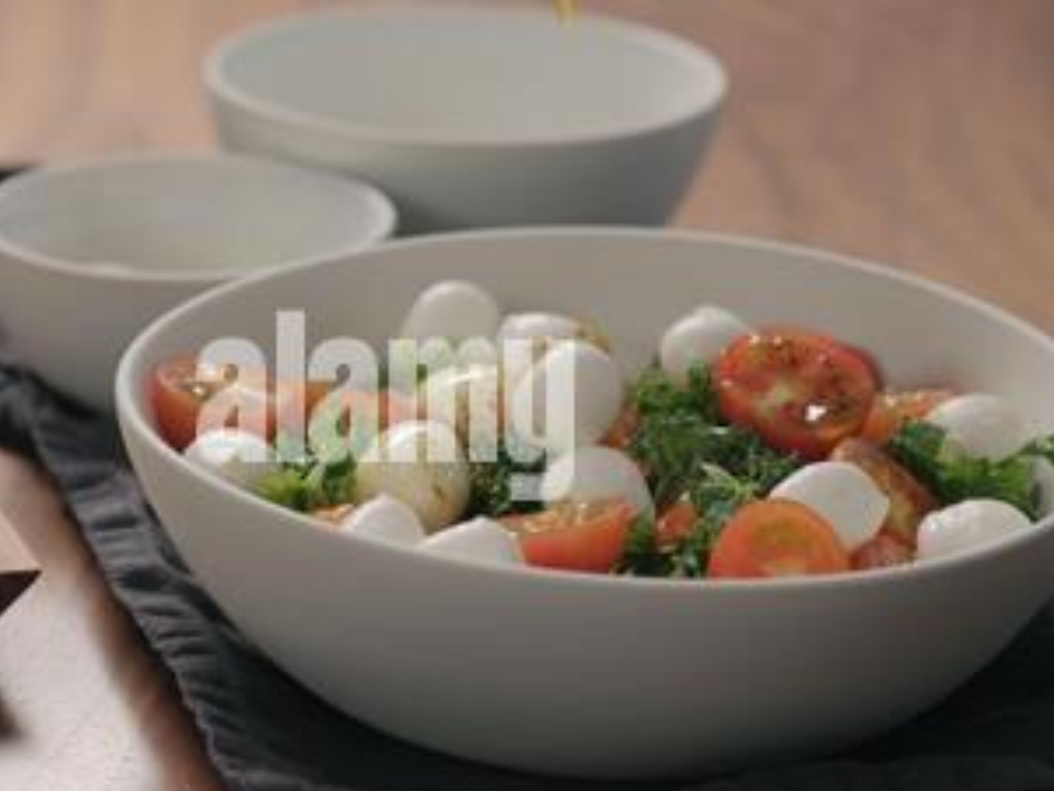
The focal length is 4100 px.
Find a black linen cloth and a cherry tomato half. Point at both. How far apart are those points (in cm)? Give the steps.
Black linen cloth: at (348, 771), depth ≈ 84.1 cm
Cherry tomato half: at (796, 390), depth ≈ 90.3 cm
Gap across the image ≈ 12.6 cm
Depth gap = 90.3 − 84.1 = 6.2 cm
Straight-line distance = √(gap across the image² + depth gap²) = √(12.6² + 6.2²) = 14.0 cm
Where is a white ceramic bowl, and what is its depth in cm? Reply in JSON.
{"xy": [628, 628], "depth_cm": 79.6}
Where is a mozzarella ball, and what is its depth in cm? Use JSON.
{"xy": [838, 498], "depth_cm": 84.6}
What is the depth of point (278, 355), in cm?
95.6
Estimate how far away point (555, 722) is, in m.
0.820
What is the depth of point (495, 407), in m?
0.899
